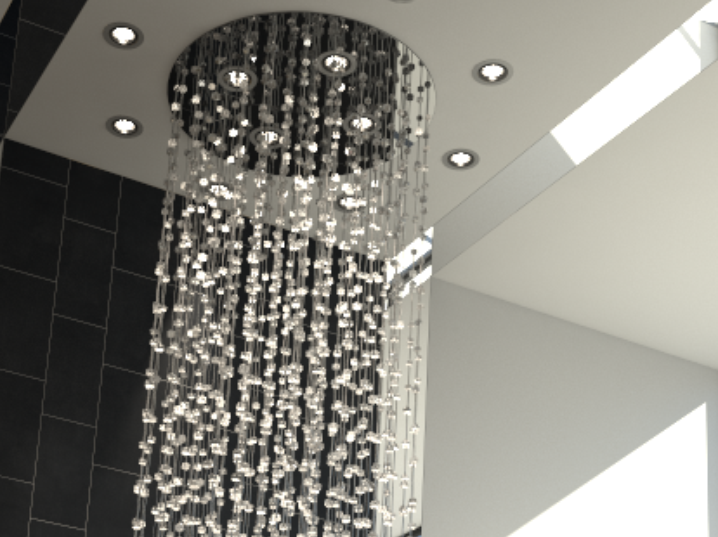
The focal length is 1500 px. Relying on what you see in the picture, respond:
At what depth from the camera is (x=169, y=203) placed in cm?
720

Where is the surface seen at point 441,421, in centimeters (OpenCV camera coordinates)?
(48, 88, 875)

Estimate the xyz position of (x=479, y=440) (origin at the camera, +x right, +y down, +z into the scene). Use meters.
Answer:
(0.71, 1.00, 8.83)

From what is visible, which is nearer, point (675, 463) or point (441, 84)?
point (441, 84)

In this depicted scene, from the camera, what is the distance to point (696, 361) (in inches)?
393

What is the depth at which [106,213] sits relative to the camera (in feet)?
26.8

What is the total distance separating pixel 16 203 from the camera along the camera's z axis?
25.9 ft

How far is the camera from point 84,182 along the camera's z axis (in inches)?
321

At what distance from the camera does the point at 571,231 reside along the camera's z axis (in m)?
8.67

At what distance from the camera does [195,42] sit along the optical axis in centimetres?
732

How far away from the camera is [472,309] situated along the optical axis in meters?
9.21

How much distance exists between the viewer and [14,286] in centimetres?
769

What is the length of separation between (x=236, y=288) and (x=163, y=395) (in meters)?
0.68

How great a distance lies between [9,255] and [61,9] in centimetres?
130

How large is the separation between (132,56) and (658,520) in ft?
14.1

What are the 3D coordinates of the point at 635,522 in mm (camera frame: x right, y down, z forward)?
(1696, 1538, 9204)

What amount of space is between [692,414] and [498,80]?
3253mm

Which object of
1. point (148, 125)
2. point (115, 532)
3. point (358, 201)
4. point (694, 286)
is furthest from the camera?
point (694, 286)

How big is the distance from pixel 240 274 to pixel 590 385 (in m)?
2.42

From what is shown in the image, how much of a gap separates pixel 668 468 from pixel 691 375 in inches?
28.3

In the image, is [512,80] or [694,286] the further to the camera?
[694,286]

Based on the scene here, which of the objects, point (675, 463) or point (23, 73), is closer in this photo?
point (23, 73)

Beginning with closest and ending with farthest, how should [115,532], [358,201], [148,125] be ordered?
[358,201] < [115,532] < [148,125]
